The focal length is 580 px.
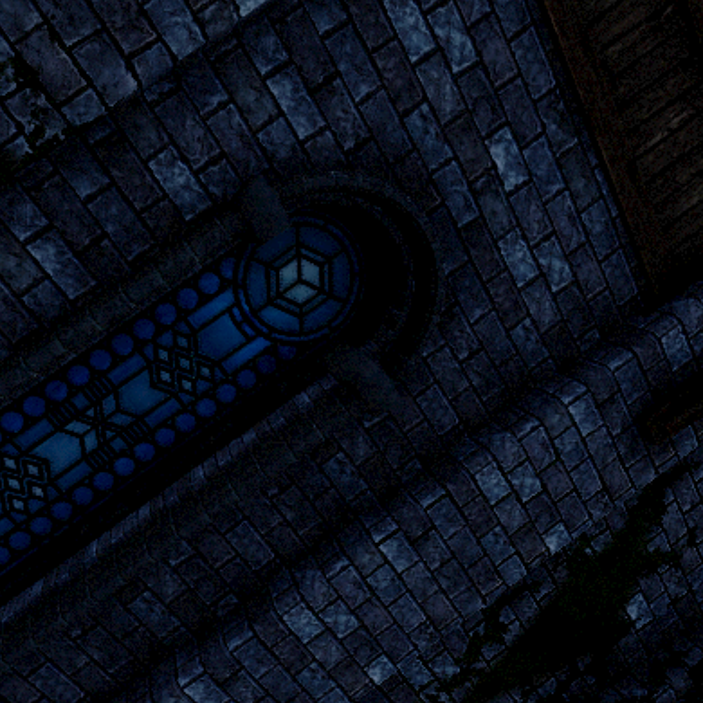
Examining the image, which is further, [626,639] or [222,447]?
[626,639]

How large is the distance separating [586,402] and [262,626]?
98.1 inches

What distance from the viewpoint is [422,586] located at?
152 inches

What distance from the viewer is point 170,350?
360 cm

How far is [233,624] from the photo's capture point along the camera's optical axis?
3.62 m

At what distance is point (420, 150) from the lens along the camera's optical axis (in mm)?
3374

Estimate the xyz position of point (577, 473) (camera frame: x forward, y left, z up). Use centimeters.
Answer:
(405, -147, -81)

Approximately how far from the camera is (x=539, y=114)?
3.58 metres

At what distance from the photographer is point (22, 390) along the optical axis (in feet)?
9.45

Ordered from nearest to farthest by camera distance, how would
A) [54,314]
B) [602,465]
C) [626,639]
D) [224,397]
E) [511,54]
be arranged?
1. [54,314]
2. [511,54]
3. [224,397]
4. [602,465]
5. [626,639]

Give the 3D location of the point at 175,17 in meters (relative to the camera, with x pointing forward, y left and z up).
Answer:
(2.50, 0.80, 1.50)

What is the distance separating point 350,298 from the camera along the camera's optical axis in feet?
12.9

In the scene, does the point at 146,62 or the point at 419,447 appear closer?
the point at 146,62

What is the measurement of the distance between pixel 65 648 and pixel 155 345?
1.97m

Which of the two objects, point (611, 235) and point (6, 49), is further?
point (611, 235)

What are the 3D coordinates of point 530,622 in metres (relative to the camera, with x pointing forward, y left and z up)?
(4.71, -1.36, -2.11)

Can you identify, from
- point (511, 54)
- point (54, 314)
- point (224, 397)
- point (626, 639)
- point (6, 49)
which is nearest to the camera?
point (6, 49)

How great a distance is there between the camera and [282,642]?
3607 mm

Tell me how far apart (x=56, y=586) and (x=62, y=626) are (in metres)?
0.25

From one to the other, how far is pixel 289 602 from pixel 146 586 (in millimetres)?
900

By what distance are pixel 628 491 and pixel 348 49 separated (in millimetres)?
3402

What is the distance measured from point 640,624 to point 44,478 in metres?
4.87

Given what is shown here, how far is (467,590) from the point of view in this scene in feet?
13.2
